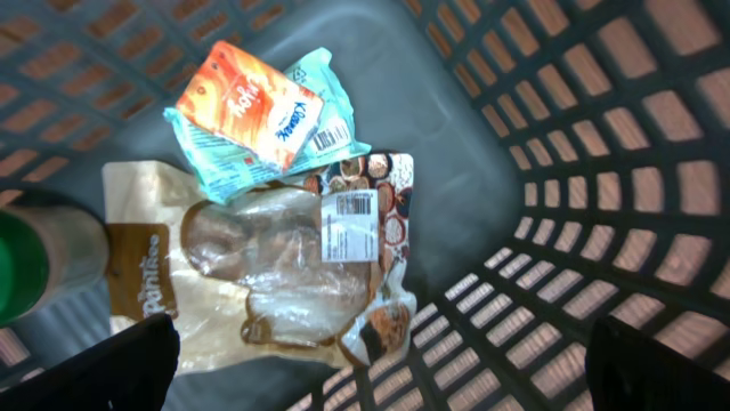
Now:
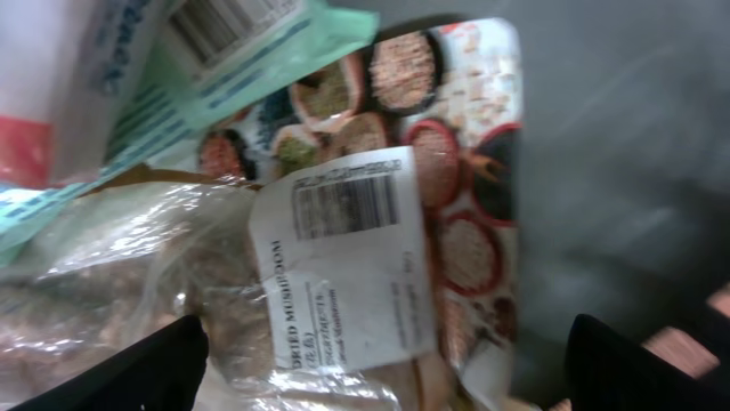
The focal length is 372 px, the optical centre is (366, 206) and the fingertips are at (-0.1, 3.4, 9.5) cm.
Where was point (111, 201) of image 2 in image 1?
[267, 192]
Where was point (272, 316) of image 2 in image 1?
[322, 240]
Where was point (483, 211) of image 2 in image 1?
[399, 214]
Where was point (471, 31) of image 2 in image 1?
[400, 156]
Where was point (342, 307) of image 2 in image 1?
[348, 239]
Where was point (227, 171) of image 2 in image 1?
[313, 188]
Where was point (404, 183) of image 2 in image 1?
[373, 201]
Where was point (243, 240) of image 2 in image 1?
[314, 212]
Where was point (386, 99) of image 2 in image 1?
[371, 173]
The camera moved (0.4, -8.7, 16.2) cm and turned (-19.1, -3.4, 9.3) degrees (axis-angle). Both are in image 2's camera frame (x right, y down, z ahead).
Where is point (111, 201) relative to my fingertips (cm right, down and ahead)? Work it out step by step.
Match in image 1: (267, 192)
Lens distortion: small
Without the rotation = (267, 192) rotated by (19.1, 3.4, -9.3) degrees = (273, 79)
Parallax in x = 273 − 111 = 162 px
Pixels from centre = 273 − 366 = -93 px
Depth = (focal length × move right − pixels from centre × move ahead) / parallax = (372 × 0.4 − (-93) × 16.2) / 162 = (148.8 − (-1506.6)) / 162 = 1655.4 / 162 = 10.2 cm
Right of the camera = (x − centre x) × depth / focal length = (111 − 366) × 10.2 / 372 = -7.0 cm
Down from the camera = (y − centre y) × depth / focal length = (201 − 206) × 10.2 / 372 = -0.1 cm
From the fingertips = (right, down, depth) − fingertips = (-7.0, -0.1, 10.2) − (-0.1, 3.4, 9.5) = (-6.9, -3.5, 0.7) cm
Between the fingers? no
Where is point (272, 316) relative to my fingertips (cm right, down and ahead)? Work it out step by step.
Match in image 1: (322, 240)
Lens distortion: small
Without the rotation = (322, 240) rotated by (19.1, 3.4, -9.3) degrees = (340, 120)
Parallax in y = 120 − 316 = -196 px
Pixels from centre = 120 − 206 = -86 px
Depth = (focal length × move down − pixels from centre × move ahead) / parallax = (372 × (-8.7) − (-86) × 16.2) / (-196) = (-3236.4 − (-1393.2)) / (-196) = -1843.2 / (-196) = 9.4 cm
Right of the camera = (x − centre x) × depth / focal length = (272 − 366) × 9.4 / 372 = -2.4 cm
Down from the camera = (y − centre y) × depth / focal length = (316 − 206) × 9.4 / 372 = 2.8 cm
From the fingertips = (right, down, depth) − fingertips = (-2.4, 2.8, 9.4) − (-0.1, 3.4, 9.5) = (-2.3, -0.6, -0.1) cm
Between the fingers? maybe
